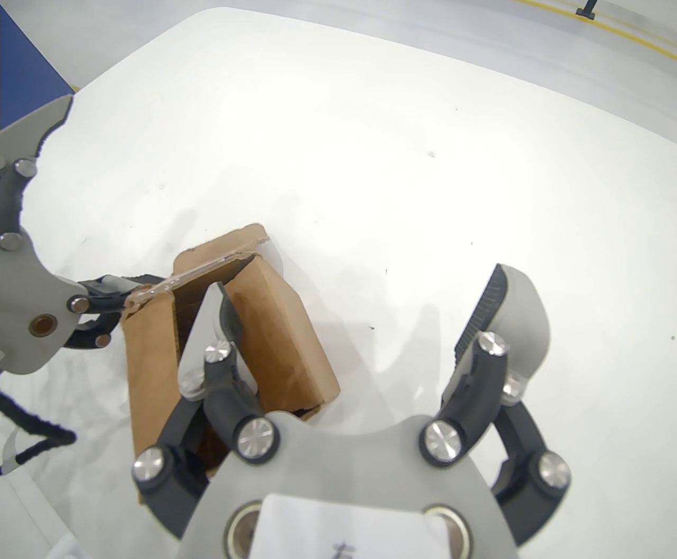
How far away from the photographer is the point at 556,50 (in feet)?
4.81

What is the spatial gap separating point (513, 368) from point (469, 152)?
24.5cm

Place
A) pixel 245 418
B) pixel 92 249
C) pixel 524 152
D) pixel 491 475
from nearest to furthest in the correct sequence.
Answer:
pixel 245 418 → pixel 491 475 → pixel 92 249 → pixel 524 152

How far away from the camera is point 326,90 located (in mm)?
308

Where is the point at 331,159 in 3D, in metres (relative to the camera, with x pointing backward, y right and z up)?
(-0.260, -0.014, 0.114)

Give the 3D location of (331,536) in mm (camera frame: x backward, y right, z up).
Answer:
(-42, -3, -47)

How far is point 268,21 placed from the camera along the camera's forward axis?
393 mm

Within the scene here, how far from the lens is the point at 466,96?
29.5 cm

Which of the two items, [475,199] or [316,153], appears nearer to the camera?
[475,199]

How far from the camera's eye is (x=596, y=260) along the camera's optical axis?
8.08 inches

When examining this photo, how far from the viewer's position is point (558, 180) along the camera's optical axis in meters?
0.24

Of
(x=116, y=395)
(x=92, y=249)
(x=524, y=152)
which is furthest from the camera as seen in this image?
(x=524, y=152)

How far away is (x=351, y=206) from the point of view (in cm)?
23.5

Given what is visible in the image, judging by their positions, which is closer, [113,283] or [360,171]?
[113,283]

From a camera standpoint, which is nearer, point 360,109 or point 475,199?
point 475,199

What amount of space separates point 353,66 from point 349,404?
391 millimetres

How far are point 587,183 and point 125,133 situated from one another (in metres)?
0.52

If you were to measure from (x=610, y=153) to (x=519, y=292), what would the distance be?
1.004 feet

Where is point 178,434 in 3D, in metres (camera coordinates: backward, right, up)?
(-0.069, -0.048, -0.047)

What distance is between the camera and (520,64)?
1405 millimetres

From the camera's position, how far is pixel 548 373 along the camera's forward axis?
0.565 feet

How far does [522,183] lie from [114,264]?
38.9cm

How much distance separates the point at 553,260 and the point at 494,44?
2.06 metres
